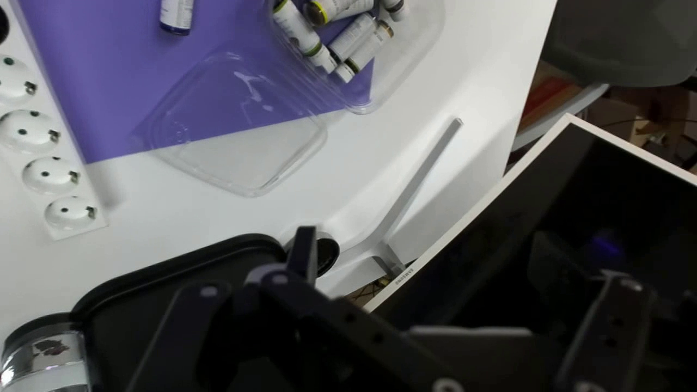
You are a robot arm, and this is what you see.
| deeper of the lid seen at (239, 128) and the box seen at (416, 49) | box |
